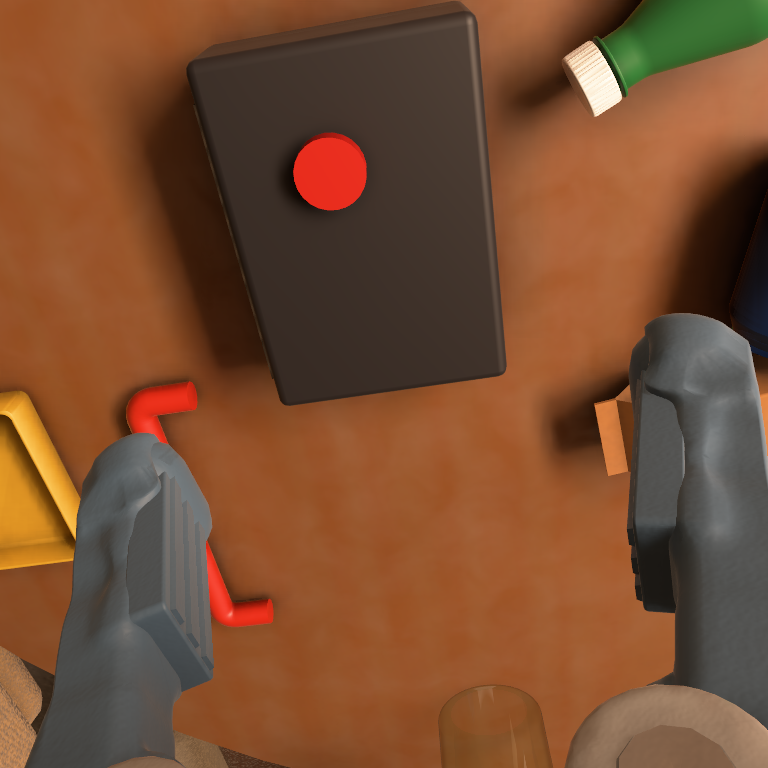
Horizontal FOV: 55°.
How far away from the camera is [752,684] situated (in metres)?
0.06

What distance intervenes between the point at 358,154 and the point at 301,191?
0.112 feet

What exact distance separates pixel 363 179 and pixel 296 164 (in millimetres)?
34

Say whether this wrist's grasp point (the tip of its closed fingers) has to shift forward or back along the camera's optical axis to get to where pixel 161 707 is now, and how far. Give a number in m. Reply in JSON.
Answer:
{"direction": "back", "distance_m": 0.032}

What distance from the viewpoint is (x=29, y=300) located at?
1.553ft

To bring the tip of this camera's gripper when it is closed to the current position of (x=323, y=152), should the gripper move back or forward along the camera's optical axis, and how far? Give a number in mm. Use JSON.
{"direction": "forward", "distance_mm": 233}

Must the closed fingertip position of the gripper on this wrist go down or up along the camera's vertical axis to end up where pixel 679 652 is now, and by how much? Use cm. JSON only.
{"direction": "down", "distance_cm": 1.8}

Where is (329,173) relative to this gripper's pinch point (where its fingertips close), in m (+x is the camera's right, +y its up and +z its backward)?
(-0.030, 0.111, -0.238)

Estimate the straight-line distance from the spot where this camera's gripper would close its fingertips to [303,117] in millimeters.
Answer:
274

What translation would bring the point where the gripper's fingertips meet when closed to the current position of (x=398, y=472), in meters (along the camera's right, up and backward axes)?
(0.008, -0.059, -0.429)

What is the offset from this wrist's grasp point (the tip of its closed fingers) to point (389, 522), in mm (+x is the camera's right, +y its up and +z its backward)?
(1, -102, -456)

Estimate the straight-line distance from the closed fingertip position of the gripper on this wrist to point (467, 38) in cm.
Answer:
27.5

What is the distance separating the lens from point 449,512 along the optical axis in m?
0.57

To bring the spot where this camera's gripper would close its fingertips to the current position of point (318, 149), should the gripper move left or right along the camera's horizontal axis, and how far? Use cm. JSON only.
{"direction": "left", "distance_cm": 3.5}

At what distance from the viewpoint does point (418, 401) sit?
51.8 cm

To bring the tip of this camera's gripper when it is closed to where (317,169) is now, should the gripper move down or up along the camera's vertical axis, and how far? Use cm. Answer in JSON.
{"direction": "up", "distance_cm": 11.3}

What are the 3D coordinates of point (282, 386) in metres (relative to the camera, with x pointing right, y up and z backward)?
(-0.061, -0.002, -0.439)

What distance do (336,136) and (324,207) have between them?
35mm

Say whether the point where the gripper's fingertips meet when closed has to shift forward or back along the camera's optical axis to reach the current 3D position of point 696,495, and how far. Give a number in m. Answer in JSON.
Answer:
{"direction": "back", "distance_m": 0.040}

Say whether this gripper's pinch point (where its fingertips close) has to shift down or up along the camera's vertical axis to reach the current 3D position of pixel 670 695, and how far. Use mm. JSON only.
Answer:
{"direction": "down", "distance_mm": 20}
